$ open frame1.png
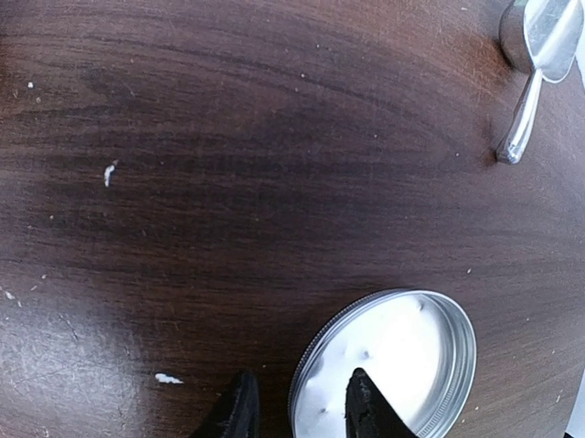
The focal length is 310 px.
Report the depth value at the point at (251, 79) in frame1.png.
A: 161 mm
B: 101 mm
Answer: B: 101 mm
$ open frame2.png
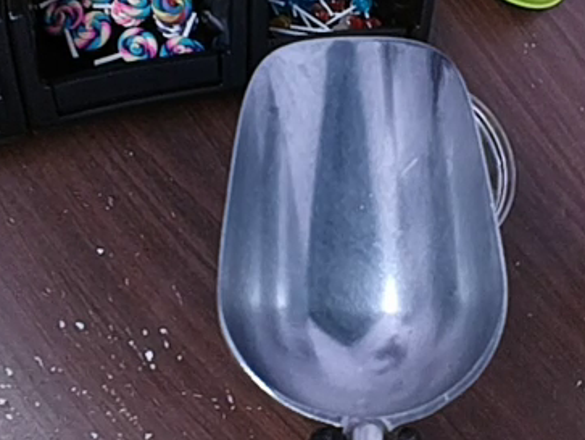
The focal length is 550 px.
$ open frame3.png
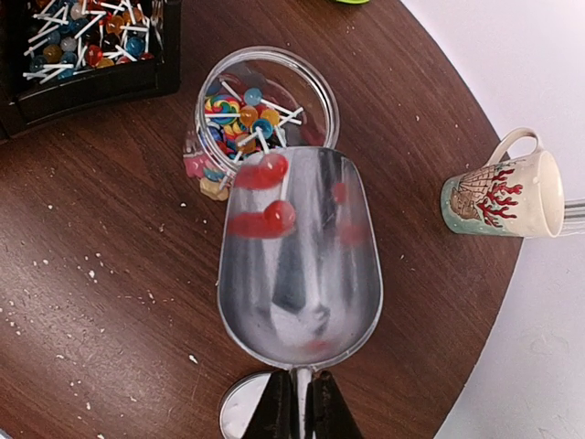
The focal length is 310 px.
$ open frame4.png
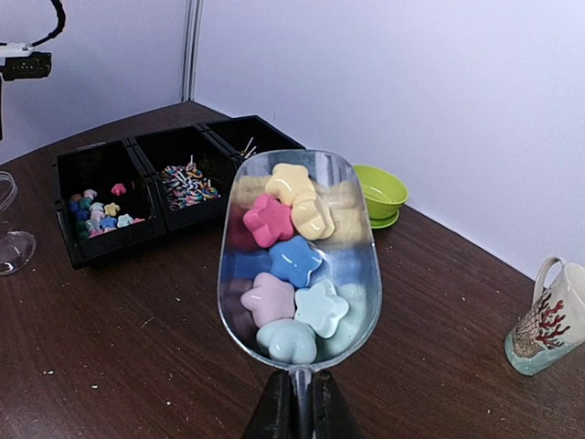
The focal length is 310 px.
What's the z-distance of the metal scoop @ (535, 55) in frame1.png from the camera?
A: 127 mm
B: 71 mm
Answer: A: 127 mm
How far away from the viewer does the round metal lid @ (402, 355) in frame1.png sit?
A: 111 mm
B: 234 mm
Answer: A: 111 mm
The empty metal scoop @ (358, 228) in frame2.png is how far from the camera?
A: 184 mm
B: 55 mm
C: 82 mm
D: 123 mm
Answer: D: 123 mm
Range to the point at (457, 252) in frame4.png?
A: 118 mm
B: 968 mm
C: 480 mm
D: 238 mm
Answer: C: 480 mm
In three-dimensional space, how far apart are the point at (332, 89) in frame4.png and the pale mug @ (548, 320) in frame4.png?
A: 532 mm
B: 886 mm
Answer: A: 532 mm
